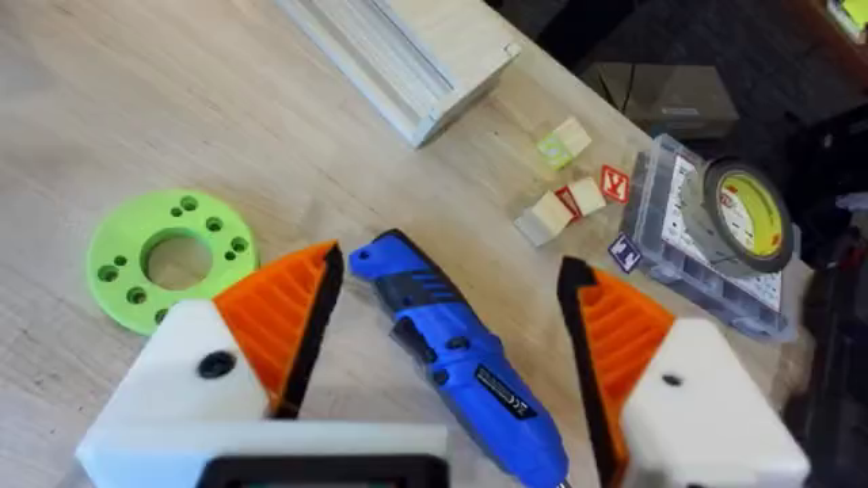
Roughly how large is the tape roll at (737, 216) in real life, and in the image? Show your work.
Real size: about 10.7 cm
Opposite edges: (704, 167), (771, 271)
Size in pixels = sqrt((771 - 704)^2 + (271 - 167)^2) = 124 px
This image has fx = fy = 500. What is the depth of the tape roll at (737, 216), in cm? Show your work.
Distance from the camera = focal length * real size / size in pixels = 500 * 10.7 / 124 = 43.1 cm
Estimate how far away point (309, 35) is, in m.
0.389
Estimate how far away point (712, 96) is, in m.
1.870
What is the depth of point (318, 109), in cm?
37.5
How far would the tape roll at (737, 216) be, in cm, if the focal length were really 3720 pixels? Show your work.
Distance from the camera = focal length * real size / size in pixels = 3720 * 10.7 / 124 = 321.0 cm
